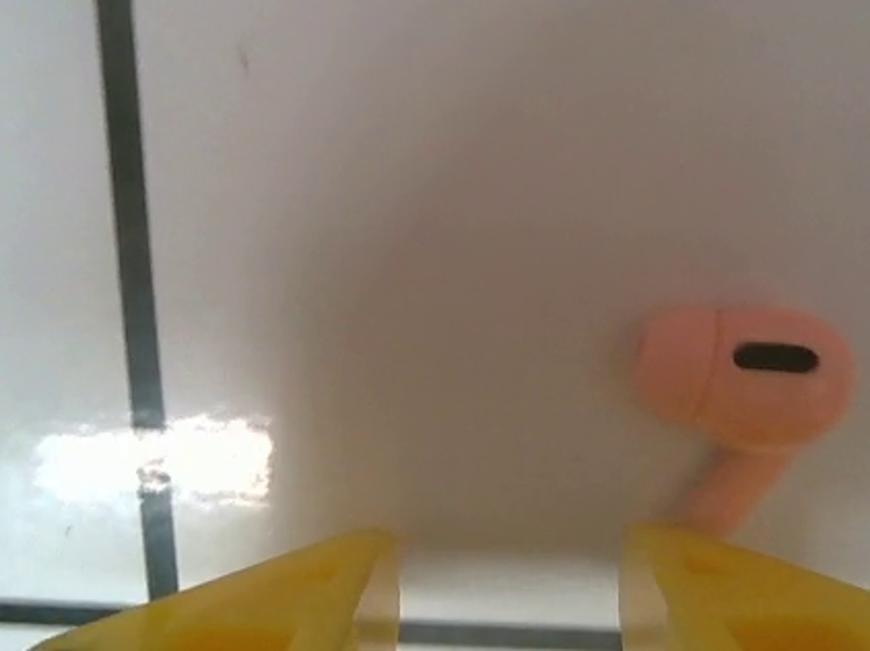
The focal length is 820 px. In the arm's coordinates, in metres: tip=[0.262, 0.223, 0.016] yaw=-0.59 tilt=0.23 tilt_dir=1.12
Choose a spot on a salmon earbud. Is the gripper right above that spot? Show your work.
Salmon earbud: at (747, 382)
Spot straight below the gripper: (509, 536)
Gap right in the image ≈ 0.027 m
Gap up in the image ≈ 0.021 m
Image right, in the arm's axes = (cos(yaw), sin(yaw)) = (cos(-0.59), sin(-0.59)) = (0.831, -0.556)
Image up, in the arm's axes = (-sin(yaw), cos(yaw)) = (0.556, 0.831)
Move = gap right × image right + gap up × image up = 0.027 × (0.831, -0.556) + 0.021 × (0.556, 0.831) = (0.034, 0.002) m
Target = tip + move = (0.262, 0.223) + (0.034, 0.002) = (0.296, 0.225) m
Distance to move = √(0.034² + 0.002²) = 0.034 m
Lined up (within 0.02 m)? 0.034 ≥ 0.02, so no
